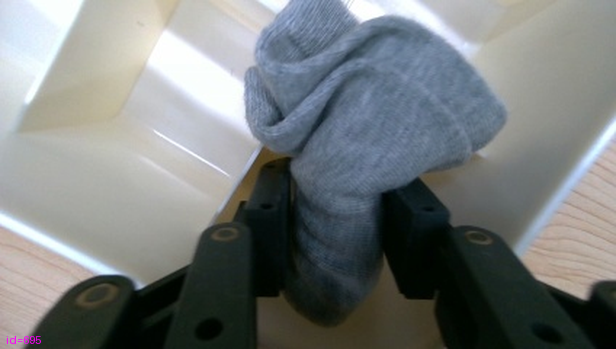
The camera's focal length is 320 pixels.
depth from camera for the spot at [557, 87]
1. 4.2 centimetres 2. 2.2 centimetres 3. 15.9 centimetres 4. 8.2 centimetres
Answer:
4.
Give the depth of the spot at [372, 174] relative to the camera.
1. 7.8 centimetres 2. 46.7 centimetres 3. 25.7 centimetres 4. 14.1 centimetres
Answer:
1.
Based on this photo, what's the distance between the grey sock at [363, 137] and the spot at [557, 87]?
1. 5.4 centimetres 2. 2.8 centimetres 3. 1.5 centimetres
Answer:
1.
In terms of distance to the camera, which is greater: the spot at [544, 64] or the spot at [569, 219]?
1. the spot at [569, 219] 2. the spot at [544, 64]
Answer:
1.
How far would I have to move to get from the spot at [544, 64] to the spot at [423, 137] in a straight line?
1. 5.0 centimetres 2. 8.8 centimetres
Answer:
1.
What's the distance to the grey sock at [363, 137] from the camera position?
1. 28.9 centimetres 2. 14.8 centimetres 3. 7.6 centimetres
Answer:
3.
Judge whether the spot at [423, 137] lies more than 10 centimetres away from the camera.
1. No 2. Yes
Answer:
1.
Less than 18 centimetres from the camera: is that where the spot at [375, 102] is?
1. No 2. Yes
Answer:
2.
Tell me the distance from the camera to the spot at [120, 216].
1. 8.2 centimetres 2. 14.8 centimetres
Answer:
1.
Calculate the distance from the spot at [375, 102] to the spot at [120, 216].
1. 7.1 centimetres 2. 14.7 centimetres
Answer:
1.
